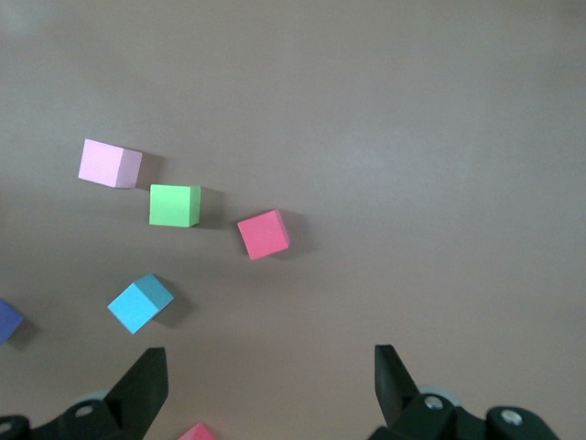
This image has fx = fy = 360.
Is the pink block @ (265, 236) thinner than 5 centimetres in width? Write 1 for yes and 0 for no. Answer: 0
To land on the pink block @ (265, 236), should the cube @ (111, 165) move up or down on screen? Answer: down
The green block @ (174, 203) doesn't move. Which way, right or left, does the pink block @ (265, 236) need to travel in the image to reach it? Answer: left
